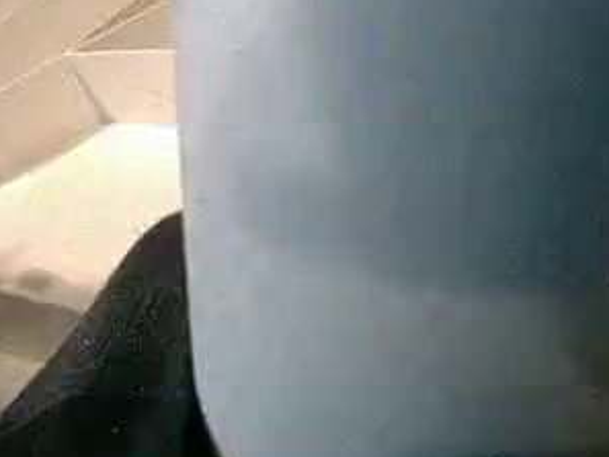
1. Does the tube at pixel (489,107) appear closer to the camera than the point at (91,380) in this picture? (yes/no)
yes
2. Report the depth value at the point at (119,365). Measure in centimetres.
7.3 cm.
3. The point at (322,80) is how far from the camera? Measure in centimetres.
Somewhere near 4.7 cm.
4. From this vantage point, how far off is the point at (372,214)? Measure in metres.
Close to 0.050 m.
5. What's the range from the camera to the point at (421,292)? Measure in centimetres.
Estimated at 5.3 cm.
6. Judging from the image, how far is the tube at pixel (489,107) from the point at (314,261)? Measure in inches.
approx 0.6 in
